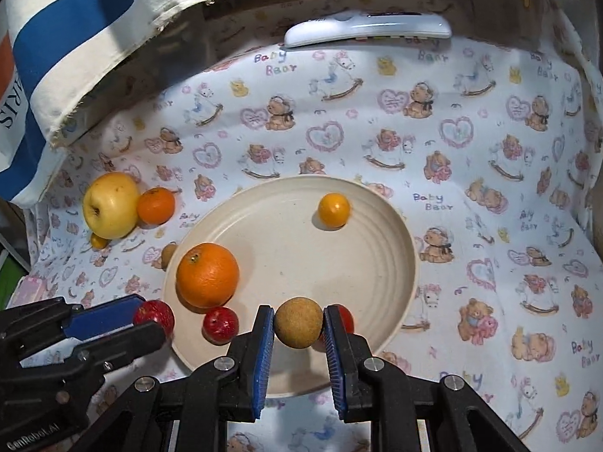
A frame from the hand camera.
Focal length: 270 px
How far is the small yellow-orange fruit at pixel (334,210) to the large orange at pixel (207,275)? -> Approx. 110 mm
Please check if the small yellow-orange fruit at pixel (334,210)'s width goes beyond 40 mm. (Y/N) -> N
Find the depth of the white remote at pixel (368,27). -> Approx. 149 mm
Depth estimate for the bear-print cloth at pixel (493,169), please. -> Approx. 203 mm
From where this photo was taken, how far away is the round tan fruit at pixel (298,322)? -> Approx. 109 mm
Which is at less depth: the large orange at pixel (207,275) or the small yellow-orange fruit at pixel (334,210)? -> The large orange
